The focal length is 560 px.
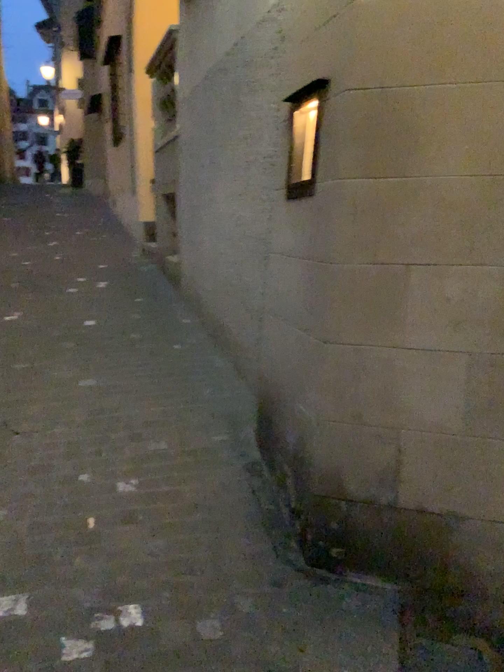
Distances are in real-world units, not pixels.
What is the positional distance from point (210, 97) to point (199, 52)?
0.60 metres

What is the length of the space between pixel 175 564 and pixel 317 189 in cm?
152

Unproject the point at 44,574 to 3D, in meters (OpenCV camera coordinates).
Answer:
(-0.75, 0.89, 2.02)

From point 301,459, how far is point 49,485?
1161 millimetres

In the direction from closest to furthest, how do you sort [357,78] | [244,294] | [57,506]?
1. [357,78]
2. [57,506]
3. [244,294]

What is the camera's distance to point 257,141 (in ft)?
10.2

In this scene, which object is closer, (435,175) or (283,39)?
(435,175)

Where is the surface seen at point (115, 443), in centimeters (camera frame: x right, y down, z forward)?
(-71, 60, 293)

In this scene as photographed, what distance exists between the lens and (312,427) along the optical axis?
7.22ft

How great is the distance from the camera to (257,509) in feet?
8.20

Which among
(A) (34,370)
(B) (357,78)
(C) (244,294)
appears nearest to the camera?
(B) (357,78)

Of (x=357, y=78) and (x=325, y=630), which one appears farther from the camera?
(x=357, y=78)

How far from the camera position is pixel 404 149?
1956 mm

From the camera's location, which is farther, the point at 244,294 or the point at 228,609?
the point at 244,294

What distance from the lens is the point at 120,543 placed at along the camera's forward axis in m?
2.21

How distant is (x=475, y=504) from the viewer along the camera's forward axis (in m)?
2.00

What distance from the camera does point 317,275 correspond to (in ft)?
6.95

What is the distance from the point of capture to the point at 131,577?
80.4 inches

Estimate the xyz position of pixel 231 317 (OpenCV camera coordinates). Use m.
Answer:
(-0.14, -0.08, 3.85)

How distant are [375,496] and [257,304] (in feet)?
4.51

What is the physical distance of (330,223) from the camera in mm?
2070

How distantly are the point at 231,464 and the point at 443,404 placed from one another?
1.20 meters

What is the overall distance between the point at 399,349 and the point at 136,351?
8.42ft
